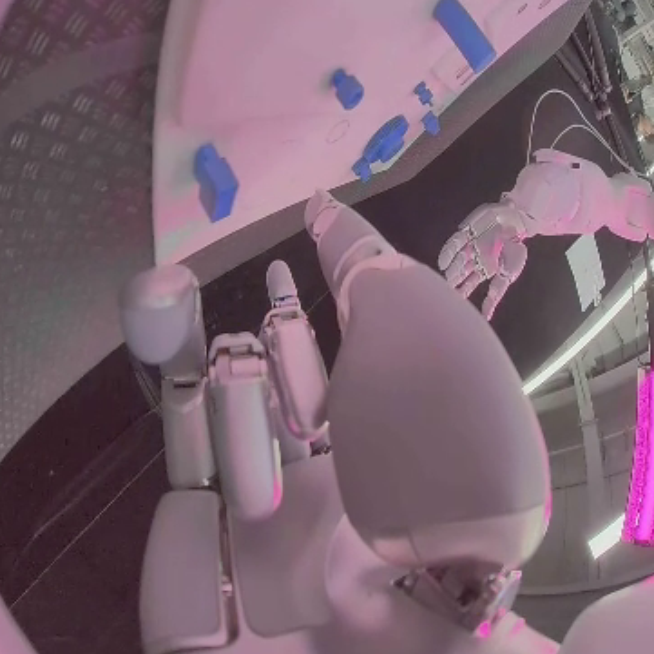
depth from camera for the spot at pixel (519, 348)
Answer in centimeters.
Roughly 99.8 centimeters
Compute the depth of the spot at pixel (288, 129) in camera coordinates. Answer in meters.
Roughly 0.132 meters
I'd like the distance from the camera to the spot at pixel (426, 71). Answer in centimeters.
Roughly 16.0 centimeters
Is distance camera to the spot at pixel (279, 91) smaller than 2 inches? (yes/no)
No
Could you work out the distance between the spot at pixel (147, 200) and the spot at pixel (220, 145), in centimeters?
Roughly 4.3 centimeters
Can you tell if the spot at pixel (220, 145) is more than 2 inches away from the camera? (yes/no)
Yes
